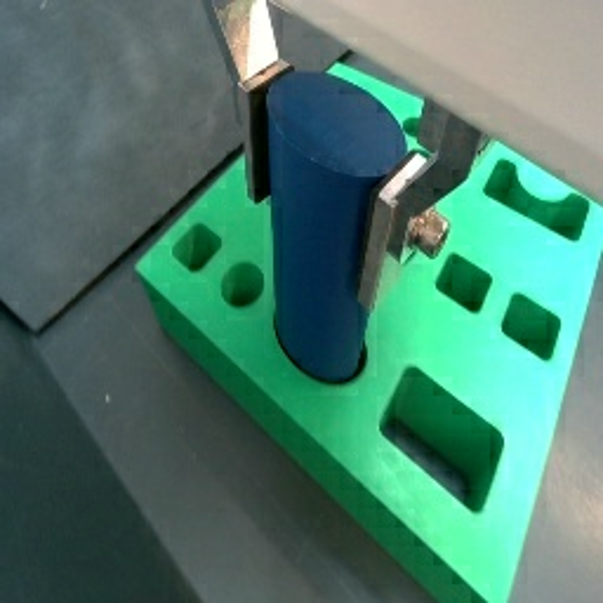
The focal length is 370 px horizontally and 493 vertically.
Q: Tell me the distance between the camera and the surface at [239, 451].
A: I'd estimate 22.4 centimeters.
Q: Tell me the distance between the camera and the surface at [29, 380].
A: I'd estimate 21.8 centimeters.
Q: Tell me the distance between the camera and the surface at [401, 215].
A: I'd estimate 11.7 centimeters.
